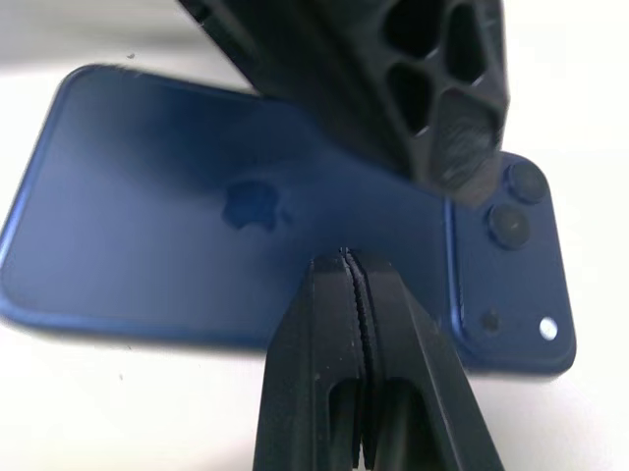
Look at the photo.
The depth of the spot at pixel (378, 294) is 7.0cm.
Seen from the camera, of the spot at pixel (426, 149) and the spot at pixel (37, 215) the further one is the spot at pixel (37, 215).
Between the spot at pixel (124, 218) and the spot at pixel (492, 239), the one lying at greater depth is the spot at pixel (492, 239).
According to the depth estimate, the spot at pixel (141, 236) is 9.5cm from the camera.
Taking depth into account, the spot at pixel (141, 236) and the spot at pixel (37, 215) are 2.5cm apart.
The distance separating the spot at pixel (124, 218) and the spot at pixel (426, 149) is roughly 7.3cm.
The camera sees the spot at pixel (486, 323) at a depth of 11.1cm.
